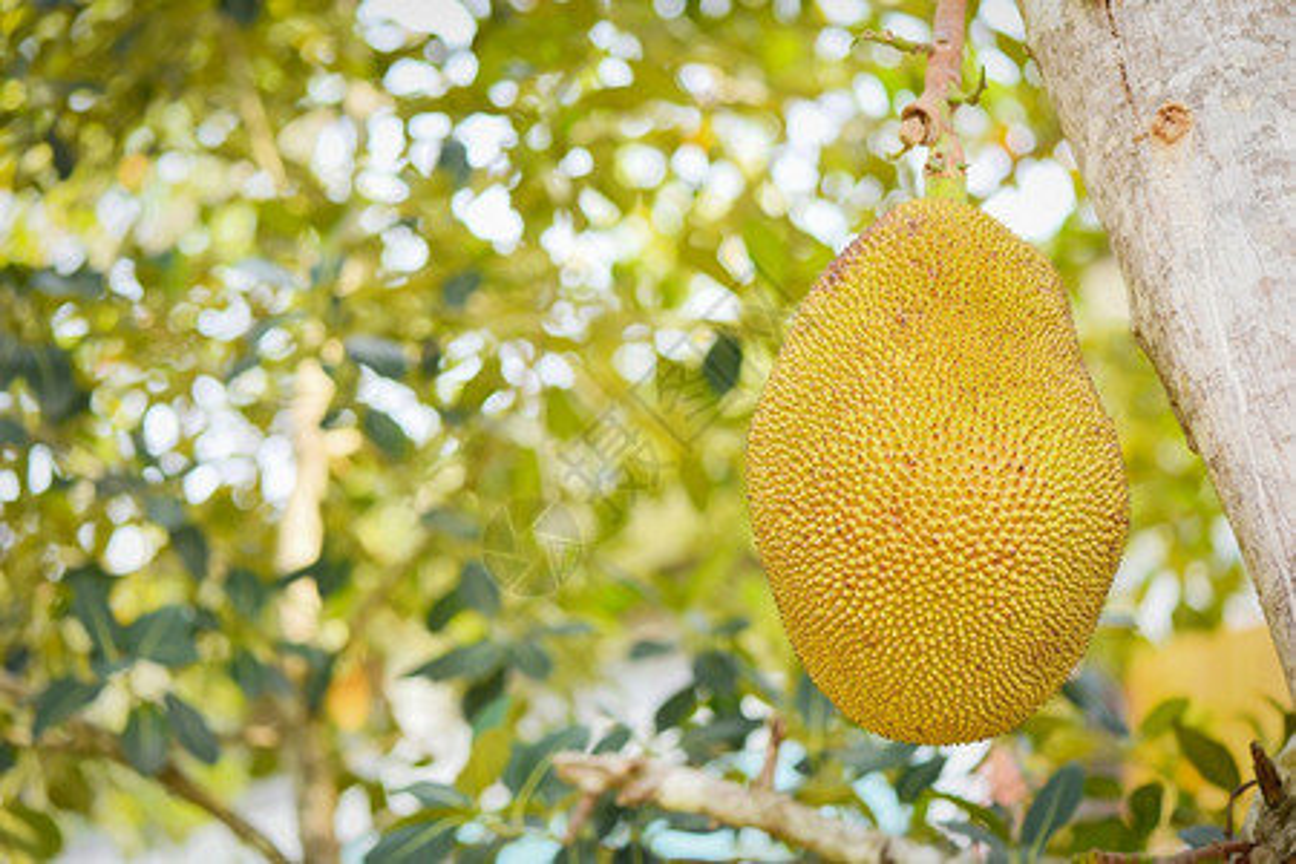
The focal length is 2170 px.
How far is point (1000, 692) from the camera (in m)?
1.521
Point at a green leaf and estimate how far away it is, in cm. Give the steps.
Location: (462, 663)
Endpoints: (407, 675), (502, 655)
Apparent size = √((502 − 407)² + (675 − 655)²) = 97 px
Real size ≈ 9.7 cm
Distance = focal length × real size ÷ apparent size = 2170 × 9.7 ÷ 97 = 217.0 cm
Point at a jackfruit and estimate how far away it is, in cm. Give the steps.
Location: (937, 482)
Endpoints: (931, 200), (943, 741)
Apparent size = √((943 − 931)² + (741 − 200)²) = 541 px
Real size ≈ 38.3 cm
Distance = focal length × real size ÷ apparent size = 2170 × 38.3 ÷ 541 = 153.6 cm
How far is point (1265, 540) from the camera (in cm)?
134.0
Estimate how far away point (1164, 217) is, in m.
1.397
